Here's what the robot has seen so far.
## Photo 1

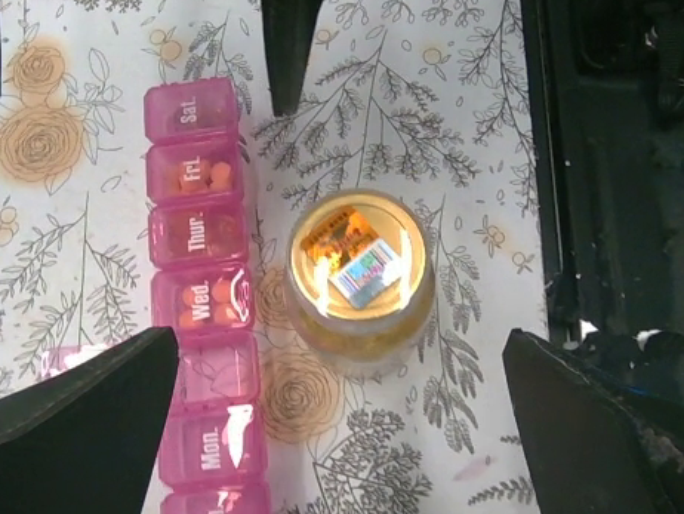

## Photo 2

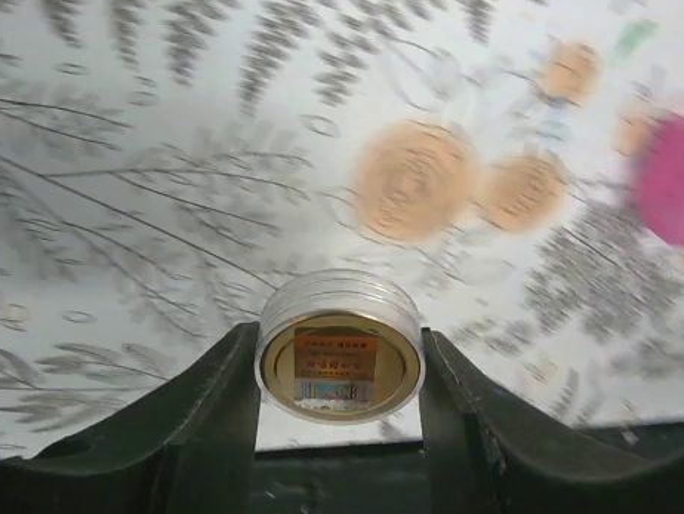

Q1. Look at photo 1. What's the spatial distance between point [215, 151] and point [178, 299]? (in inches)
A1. 2.6

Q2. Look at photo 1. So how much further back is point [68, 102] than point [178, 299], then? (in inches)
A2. 2.1

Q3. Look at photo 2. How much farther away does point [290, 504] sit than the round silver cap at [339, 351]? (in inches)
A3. 4.6

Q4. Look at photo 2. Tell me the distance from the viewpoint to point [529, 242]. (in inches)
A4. 8.1

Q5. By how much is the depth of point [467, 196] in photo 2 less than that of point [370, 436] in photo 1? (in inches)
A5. 1.9

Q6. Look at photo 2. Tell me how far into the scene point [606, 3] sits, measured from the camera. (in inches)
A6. 6.5

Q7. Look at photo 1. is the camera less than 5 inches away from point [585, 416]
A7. yes

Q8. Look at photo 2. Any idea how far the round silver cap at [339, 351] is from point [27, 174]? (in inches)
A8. 3.5

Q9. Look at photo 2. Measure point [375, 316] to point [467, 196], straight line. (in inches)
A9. 3.0

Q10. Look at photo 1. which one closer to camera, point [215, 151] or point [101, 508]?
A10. point [101, 508]

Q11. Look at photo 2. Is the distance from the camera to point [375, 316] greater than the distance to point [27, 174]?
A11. no

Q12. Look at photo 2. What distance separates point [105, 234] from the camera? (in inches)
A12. 6.3

